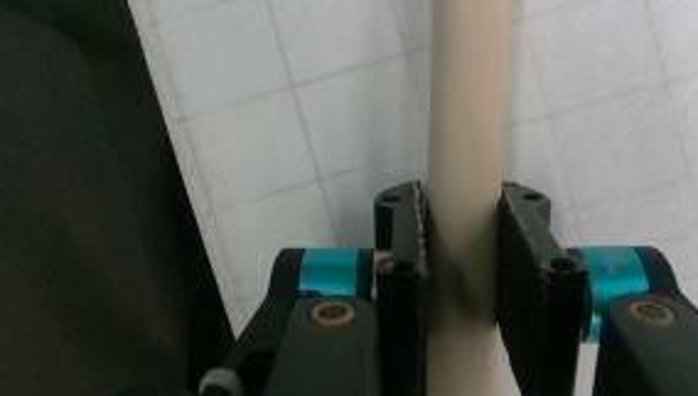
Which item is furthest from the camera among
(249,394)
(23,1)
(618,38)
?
(23,1)

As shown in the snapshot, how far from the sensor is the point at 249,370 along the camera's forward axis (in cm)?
7.0

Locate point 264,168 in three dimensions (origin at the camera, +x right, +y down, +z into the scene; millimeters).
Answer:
(-17, -6, 113)

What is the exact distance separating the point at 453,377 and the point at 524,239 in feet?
0.097

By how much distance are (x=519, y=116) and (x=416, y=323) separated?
54mm

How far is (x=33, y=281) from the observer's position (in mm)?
141

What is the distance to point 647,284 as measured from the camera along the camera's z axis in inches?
2.86

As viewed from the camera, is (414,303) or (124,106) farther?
(124,106)

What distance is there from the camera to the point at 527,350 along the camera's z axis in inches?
2.95

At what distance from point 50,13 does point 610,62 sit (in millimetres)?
141

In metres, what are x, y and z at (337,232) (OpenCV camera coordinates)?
(-0.002, 0.007, 0.112)

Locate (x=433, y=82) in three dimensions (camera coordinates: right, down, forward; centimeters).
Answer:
(1.6, -2.1, 9.8)

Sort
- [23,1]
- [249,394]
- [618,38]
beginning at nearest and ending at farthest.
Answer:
[249,394]
[618,38]
[23,1]

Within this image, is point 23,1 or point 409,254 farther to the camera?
point 23,1

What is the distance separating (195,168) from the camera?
115mm

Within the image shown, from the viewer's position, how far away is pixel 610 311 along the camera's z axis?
6.5 centimetres

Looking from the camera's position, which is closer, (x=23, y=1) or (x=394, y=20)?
(x=394, y=20)

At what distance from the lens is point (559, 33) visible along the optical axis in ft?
0.339

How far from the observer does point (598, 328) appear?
73 millimetres

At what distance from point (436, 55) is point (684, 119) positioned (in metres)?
0.052

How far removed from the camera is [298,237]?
0.372ft

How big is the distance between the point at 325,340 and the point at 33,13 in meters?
0.134

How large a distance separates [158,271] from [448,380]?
0.093 m
